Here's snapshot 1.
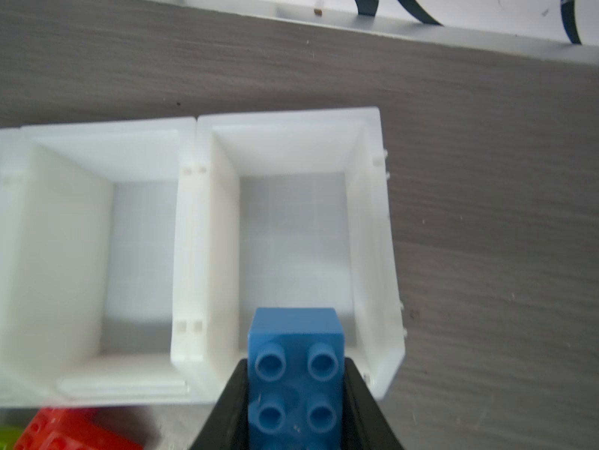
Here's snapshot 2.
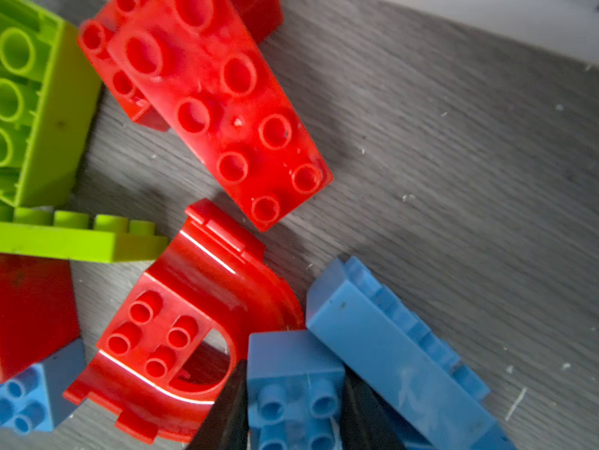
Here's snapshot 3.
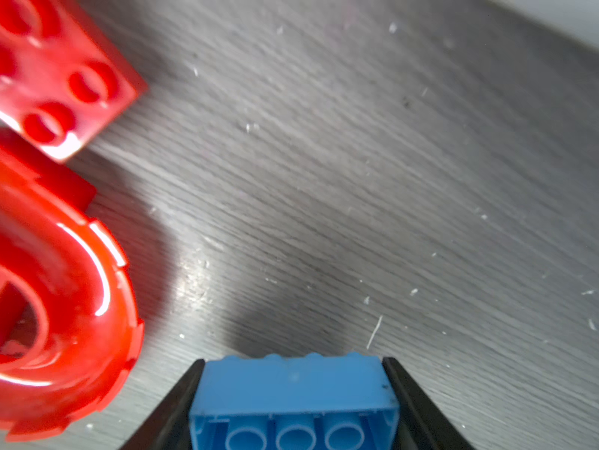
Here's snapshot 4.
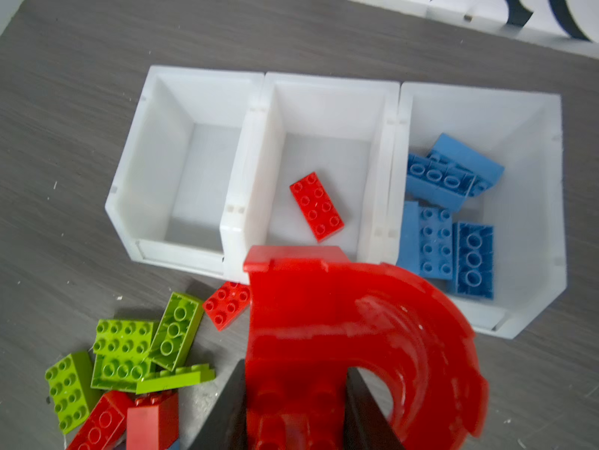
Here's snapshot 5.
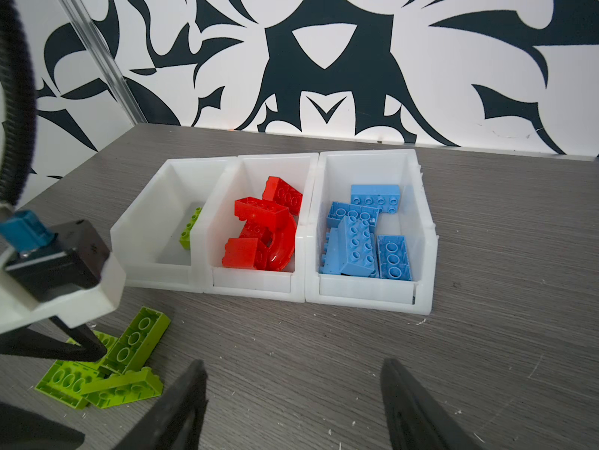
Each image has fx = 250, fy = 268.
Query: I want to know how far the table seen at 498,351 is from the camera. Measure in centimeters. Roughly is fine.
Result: 23 centimetres.
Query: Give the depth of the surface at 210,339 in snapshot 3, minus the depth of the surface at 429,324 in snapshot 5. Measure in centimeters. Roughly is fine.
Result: -15 centimetres.
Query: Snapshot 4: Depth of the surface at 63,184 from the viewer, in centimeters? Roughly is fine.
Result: 33 centimetres.
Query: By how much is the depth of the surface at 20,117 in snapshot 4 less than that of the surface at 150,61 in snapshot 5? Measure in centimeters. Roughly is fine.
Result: 26 centimetres.
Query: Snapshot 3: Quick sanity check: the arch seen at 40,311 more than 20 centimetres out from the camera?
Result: No.
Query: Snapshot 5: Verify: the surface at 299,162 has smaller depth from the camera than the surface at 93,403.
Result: No.
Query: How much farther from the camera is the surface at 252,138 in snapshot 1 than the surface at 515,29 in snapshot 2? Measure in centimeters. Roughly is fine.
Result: 11 centimetres.
